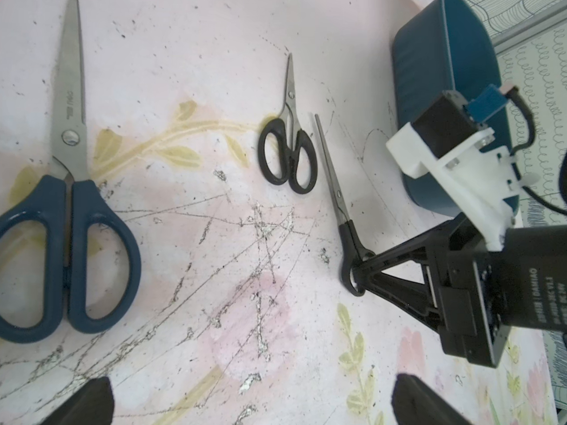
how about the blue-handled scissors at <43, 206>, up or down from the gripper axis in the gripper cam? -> Nudge it up.
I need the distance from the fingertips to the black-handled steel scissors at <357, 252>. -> Roughly 18.9 cm.
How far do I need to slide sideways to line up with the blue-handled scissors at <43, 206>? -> Something like 9.5 cm left.
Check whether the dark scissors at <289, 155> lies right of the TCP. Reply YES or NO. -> YES
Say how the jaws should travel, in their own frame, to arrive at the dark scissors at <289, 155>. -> The gripper should go 3.0 cm right, 2.7 cm up and 17.5 cm forward.
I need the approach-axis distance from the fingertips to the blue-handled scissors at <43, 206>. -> It's 6.3 cm.
